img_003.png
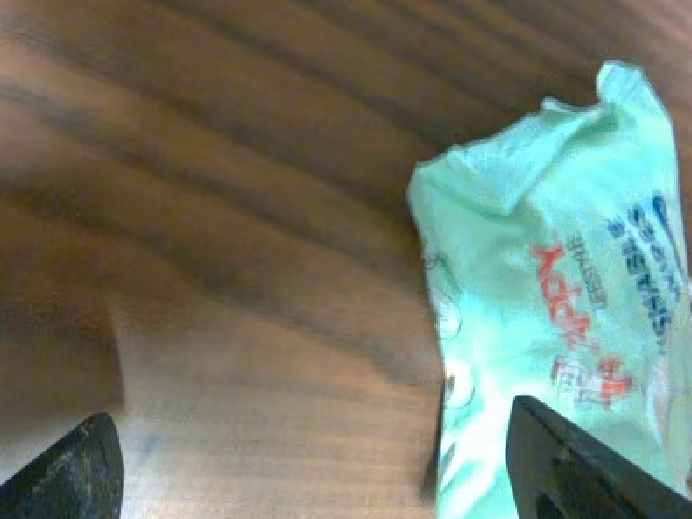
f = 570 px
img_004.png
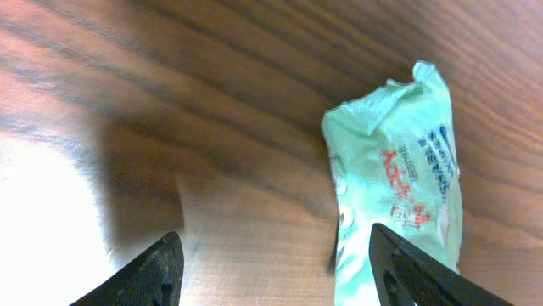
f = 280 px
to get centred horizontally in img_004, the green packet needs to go left.
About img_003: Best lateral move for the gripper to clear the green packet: left.
